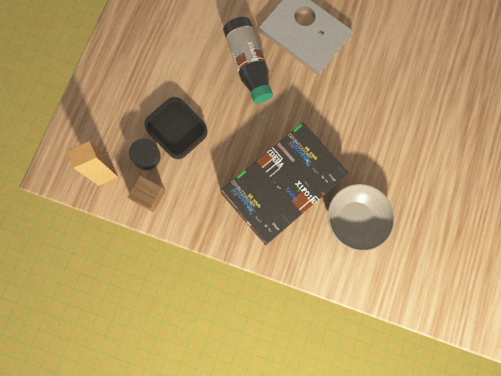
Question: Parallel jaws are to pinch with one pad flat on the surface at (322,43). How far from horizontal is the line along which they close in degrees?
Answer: About 90°

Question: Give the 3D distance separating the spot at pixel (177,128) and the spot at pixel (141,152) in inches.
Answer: About 2.5 inches

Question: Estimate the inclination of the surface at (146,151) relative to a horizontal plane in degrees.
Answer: About 0°

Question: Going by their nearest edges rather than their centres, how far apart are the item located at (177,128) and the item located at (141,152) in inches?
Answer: About 0.2 inches

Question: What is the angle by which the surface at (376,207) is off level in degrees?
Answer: About 40°

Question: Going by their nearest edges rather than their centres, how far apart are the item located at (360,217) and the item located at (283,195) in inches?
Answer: About 0.4 inches

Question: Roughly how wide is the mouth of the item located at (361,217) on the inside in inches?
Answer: About 3.4 inches

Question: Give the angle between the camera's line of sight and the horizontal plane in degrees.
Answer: About 79°

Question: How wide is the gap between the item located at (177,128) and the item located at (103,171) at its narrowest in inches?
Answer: About 2.6 inches

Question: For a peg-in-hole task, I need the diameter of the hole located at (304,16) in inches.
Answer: About 1.3 inches

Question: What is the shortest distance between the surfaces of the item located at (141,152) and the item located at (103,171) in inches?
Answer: About 1.1 inches

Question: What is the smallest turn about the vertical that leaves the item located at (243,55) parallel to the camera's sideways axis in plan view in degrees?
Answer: About 71°

